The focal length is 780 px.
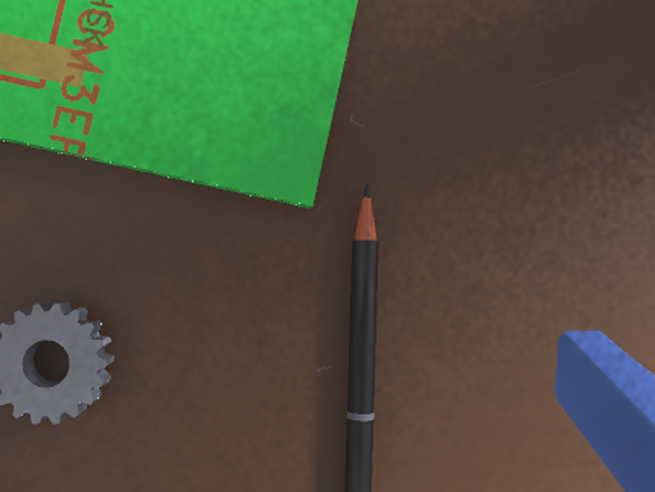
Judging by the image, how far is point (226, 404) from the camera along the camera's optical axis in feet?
0.704

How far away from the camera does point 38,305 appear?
202 millimetres

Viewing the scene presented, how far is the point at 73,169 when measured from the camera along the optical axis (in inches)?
8.37

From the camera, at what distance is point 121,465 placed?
212 mm

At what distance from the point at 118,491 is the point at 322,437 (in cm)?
5.8

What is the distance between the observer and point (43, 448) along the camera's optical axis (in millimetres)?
211

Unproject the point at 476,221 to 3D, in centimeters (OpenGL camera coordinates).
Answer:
(4.1, 0.7, -22.0)

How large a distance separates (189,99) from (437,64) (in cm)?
7.1

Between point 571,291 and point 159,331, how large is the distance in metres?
0.115

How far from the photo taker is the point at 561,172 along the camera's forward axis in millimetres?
222

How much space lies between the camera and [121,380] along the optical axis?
0.698 feet

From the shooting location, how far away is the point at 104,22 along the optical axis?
0.670 ft

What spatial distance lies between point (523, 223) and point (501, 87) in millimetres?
39

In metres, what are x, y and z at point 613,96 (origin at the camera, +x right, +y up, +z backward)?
(0.080, 0.042, -0.224)

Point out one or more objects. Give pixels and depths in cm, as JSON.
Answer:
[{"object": "pen", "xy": [360, 396], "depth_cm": 21.0}, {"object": "book", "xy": [92, 5], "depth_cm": 20.4}, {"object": "gear", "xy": [23, 370], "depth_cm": 20.1}]
